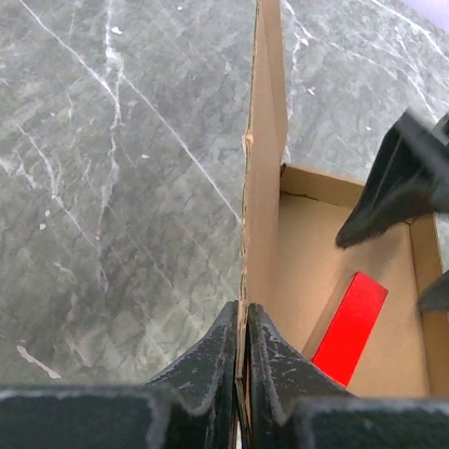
**Hey, are your fingertips off to the left of the small red block at <342, 344>?
A) No
B) Yes**
B)

**Name the horizontal side of the box at <297, 207>, as seen in the picture, where the gripper is.
A) right
B) left**
B)

**Quick one: in the image, is the small red block at <342, 344> down or up from the box at <297, 207>?
A) up
B) down**
B)

